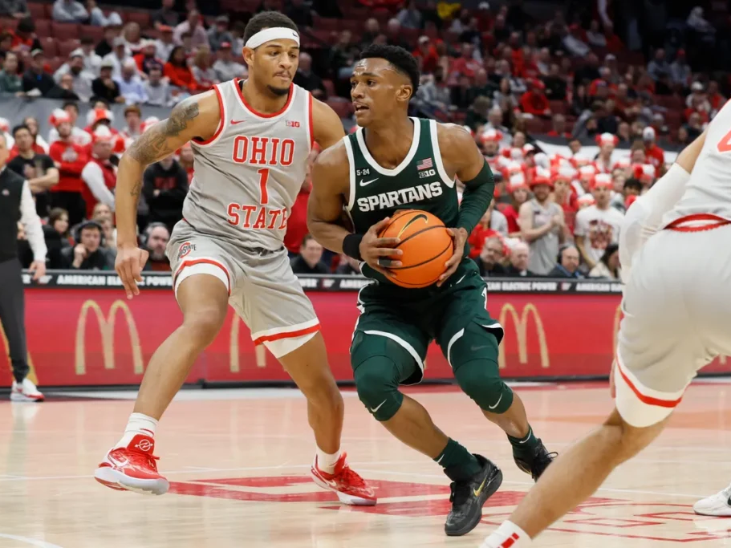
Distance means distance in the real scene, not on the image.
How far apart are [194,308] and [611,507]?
2.23 meters

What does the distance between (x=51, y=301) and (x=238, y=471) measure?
617 centimetres

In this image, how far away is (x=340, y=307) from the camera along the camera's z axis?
1447 centimetres

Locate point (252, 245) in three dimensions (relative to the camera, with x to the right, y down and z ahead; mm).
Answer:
(-583, -149, 6467)

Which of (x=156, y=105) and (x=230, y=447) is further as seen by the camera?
(x=156, y=105)

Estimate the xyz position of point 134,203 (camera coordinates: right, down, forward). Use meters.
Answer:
(-1.15, -0.35, 6.26)

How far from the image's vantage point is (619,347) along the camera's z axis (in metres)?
4.11

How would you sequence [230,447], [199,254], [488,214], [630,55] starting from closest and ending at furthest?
[199,254] < [230,447] < [488,214] < [630,55]

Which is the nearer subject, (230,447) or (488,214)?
(230,447)

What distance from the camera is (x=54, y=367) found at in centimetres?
1315

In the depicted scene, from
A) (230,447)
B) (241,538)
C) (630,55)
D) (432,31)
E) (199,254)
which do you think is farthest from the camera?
(630,55)

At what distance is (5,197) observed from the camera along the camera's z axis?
1257cm

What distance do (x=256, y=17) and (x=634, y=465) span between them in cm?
364

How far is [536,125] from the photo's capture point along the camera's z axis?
81.4 feet

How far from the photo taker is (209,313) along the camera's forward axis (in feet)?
19.5

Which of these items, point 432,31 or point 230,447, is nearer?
point 230,447

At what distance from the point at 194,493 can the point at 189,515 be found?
0.75m

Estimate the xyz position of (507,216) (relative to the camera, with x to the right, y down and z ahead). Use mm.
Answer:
(1909, -777, 16842)

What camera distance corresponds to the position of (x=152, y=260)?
1395 centimetres

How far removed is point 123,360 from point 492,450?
5872 millimetres

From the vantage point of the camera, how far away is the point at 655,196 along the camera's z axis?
166 inches

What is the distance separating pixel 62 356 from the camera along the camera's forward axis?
13.1 m

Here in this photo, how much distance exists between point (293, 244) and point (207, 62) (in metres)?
6.55
